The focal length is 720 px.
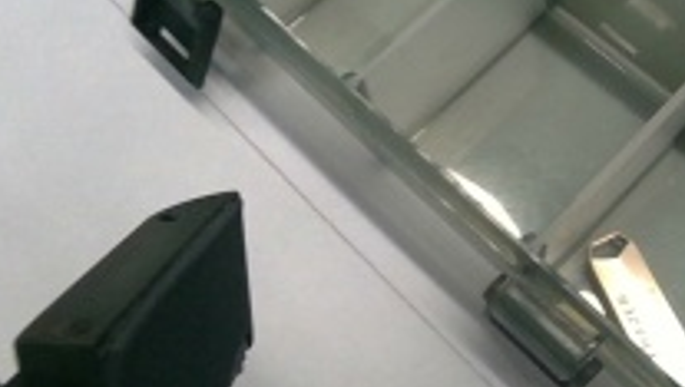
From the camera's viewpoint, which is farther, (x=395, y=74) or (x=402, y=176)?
(x=402, y=176)

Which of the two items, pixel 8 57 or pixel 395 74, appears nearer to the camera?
pixel 395 74

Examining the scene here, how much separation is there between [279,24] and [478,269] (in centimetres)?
7.1

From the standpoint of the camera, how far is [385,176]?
0.181 m

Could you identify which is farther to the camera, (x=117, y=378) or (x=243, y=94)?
(x=243, y=94)

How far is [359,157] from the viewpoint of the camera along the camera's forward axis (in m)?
0.185

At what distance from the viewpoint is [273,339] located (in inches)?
6.85

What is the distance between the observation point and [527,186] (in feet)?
0.565

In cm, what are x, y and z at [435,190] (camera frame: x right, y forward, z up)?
(1.9, 14.1, 0.1)

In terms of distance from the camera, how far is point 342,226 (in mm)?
179

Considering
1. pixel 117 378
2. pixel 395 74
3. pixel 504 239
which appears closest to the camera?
pixel 117 378

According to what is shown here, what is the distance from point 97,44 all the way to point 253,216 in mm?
70

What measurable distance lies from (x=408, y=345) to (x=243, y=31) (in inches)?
3.80

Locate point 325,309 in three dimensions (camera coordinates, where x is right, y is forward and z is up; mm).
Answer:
(-3, 174, -28)

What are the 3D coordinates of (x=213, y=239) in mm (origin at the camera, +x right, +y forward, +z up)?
(-15, 88, -5)

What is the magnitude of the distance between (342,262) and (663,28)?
0.093 meters

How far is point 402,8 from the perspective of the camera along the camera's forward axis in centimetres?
19.6

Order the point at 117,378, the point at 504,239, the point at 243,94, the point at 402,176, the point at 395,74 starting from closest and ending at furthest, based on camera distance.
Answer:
the point at 117,378 → the point at 504,239 → the point at 395,74 → the point at 402,176 → the point at 243,94

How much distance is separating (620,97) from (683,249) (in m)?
0.042

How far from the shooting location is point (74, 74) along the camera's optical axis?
8.27 inches

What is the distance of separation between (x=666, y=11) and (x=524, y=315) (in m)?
0.074

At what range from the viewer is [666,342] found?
0.151m

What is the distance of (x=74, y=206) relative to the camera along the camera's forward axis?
0.645 feet
